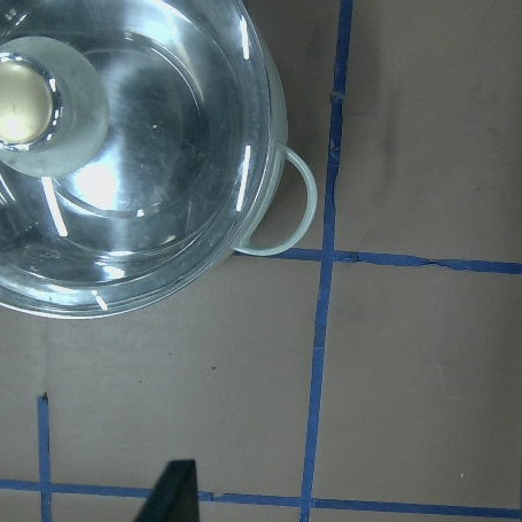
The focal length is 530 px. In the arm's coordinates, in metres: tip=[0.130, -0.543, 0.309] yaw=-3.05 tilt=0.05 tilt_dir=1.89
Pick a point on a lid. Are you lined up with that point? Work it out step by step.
Lid: pixel (68, 79)
Going straight down, the gripper lands at: (328, 294)
Error right in the picture ≈ -0.133 m
Error up in the picture ≈ 0.142 m
Picture right, in the arm's axes = (cos(yaw), sin(yaw)) = (cos(-3.05), sin(-3.05)) = (-0.996, -0.091)
Picture up, in the arm's axes = (-sin(yaw), cos(yaw)) = (0.091, -0.996)
Move = error right * picture right + error up * picture up = -0.133 * (-0.996, -0.091) + 0.142 * (0.091, -0.996) = (0.145, -0.129) m
Goal = tip + move = (0.130, -0.543) + (0.145, -0.129) = (0.275, -0.672) m
Length of the move = sqrt(0.145^2 + (-0.129)^2) = 0.194 m
Lined up (within 0.02 m)? 0.194 >= 0.02, so no
